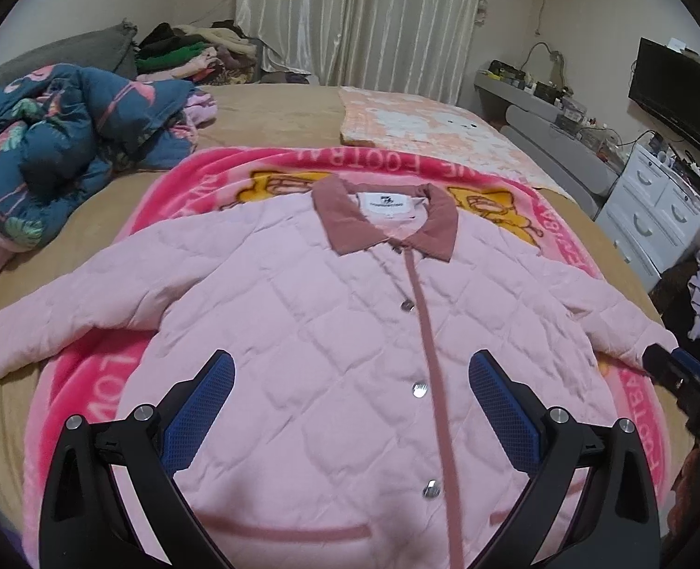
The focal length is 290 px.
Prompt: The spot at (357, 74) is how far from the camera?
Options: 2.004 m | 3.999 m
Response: 2.004 m

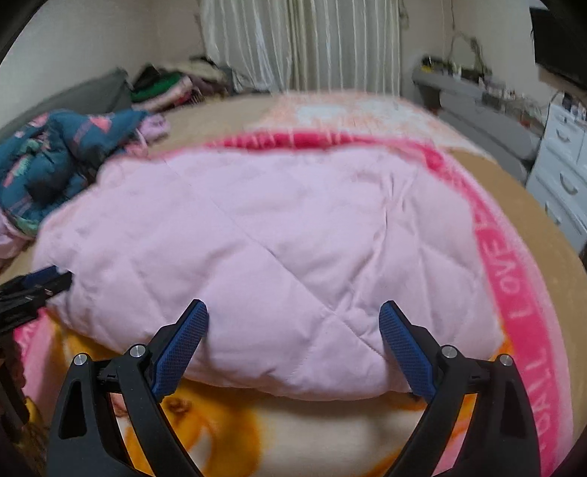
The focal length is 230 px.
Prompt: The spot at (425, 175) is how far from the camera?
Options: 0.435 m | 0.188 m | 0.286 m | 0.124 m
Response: 0.188 m

